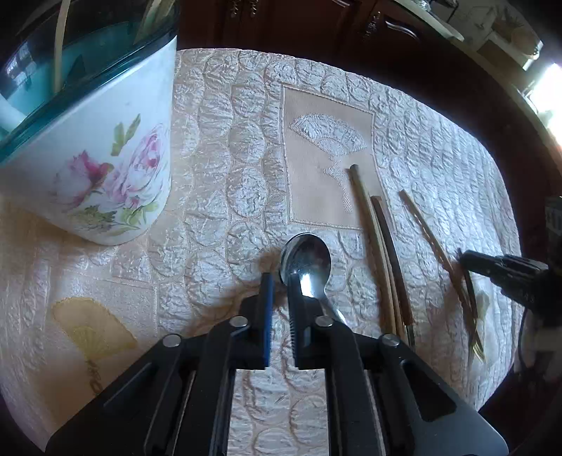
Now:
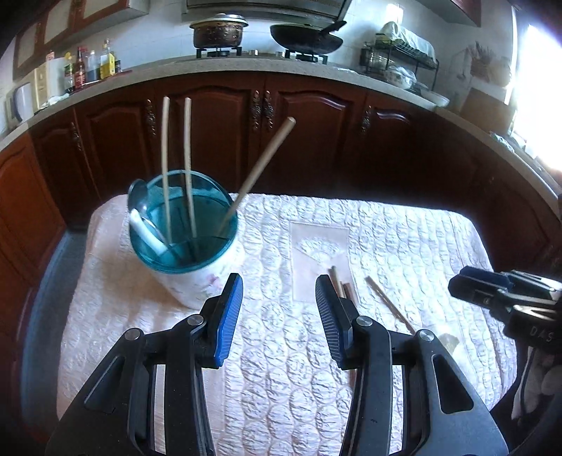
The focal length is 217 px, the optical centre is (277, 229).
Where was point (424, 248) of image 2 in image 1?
[457, 170]
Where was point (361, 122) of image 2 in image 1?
[366, 25]
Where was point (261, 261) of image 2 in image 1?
[229, 146]
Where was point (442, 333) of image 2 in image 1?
[479, 290]
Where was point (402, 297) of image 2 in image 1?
[442, 231]
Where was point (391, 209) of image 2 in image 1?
[423, 107]
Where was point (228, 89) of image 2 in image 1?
out of view
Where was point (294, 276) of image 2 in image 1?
[289, 174]
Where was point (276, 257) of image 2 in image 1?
[256, 140]
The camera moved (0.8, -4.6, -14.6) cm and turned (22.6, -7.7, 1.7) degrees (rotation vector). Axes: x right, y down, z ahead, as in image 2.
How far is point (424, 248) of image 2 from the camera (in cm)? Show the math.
In image 1: (457, 170)
Lens distortion: too large to triangulate
Depth by eye ~ 36.1 cm
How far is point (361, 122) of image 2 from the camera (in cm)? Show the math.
In image 1: (366, 25)
Lens distortion: too large to triangulate
Depth by eye ~ 76.5 cm
